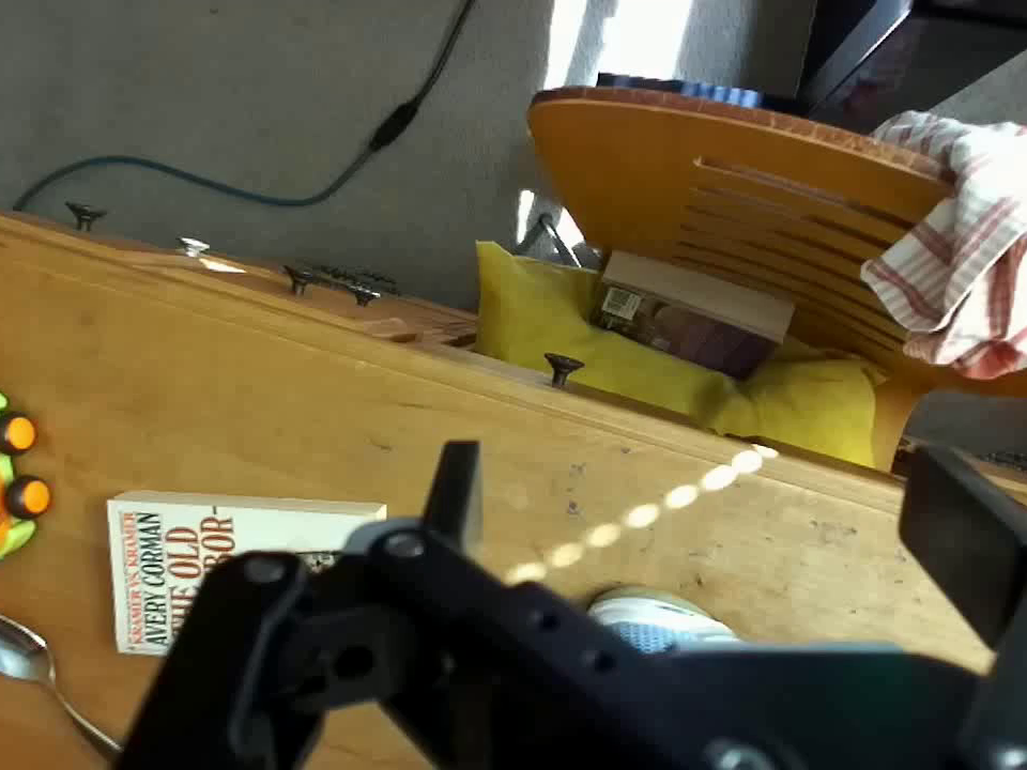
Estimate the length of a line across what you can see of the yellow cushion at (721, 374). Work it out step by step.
True span ≈ 37.3 cm
Edge pixels: (481, 295), (872, 424)
Span in pixels = √((872 − 481)² + (424 − 295)²) = 412 px
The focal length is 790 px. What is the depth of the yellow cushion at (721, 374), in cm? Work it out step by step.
Distance = focal length × true span / span in pixels = 790 × 37.3 / 412 = 71.5 cm
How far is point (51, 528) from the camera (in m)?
0.539
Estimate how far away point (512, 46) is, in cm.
119.2
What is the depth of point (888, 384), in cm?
69.4
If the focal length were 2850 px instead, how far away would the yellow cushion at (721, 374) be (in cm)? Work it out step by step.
Distance = focal length × true span / span in pixels = 2850 × 37.3 / 412 = 258.0 cm
